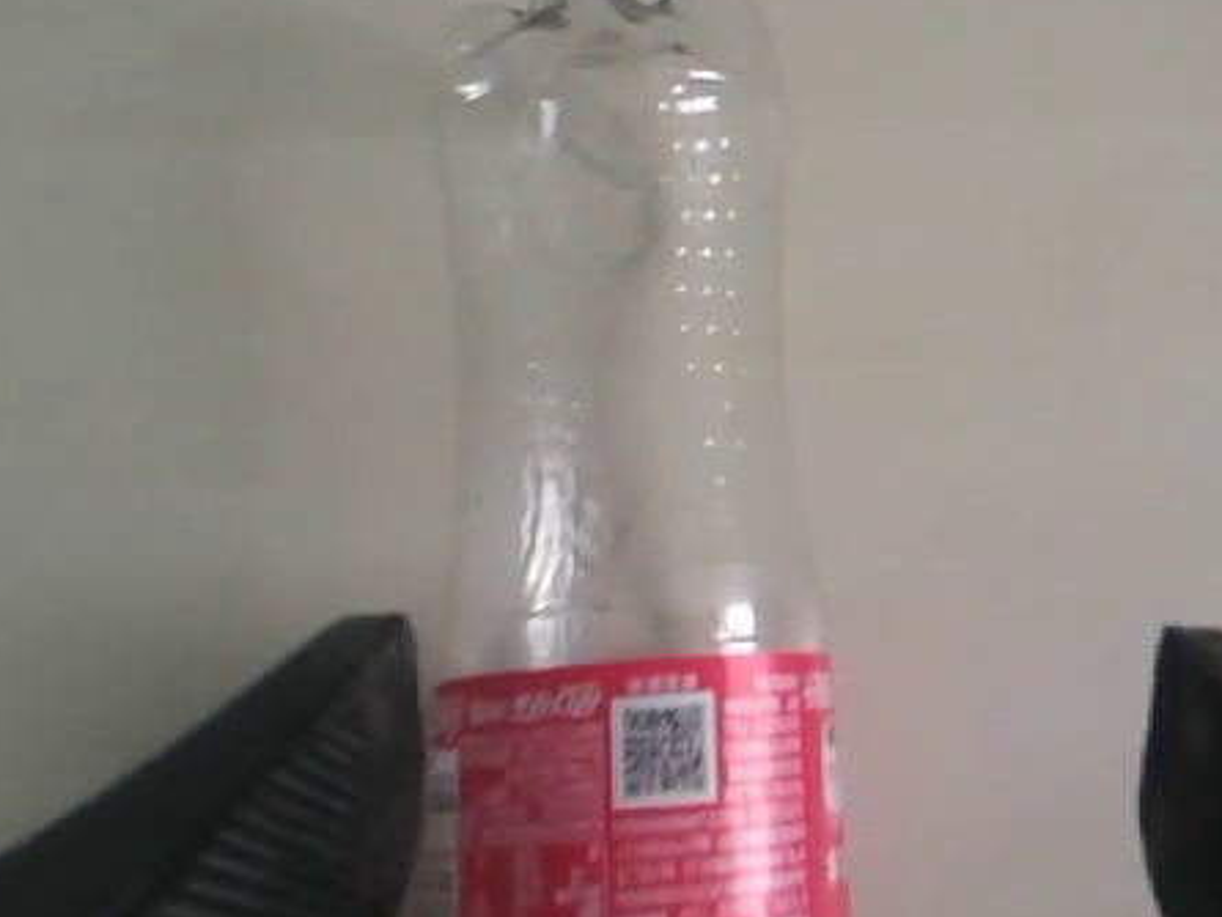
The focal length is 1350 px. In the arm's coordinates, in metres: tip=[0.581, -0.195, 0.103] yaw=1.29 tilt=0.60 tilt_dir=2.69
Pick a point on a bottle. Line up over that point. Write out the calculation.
Bottle: pixel (641, 910)
Where the gripper would land: (737, 705)
Error right in the image ≈ -0.012 m
Error up in the image ≈ -0.025 m
Image right, in the arm's axes = (cos(yaw), sin(yaw)) = (cos(1.29), sin(1.29)) = (0.277, 0.961)
Image up, in the arm's axes = (-sin(yaw), cos(yaw)) = (-0.961, 0.277)
Move = error right × image right + error up × image up = -0.012 × (0.277, 0.961) + (-0.025) × (-0.961, 0.277) = (0.021, -0.018) m
Goal = tip + move = (0.581, -0.195) + (0.021, -0.018) = (0.602, -0.213) m
Distance to move = √(0.021² + (-0.018)²) = 0.028 m
Lined up before the move (within 0.02 m)? 0.028 ≥ 0.02, so no
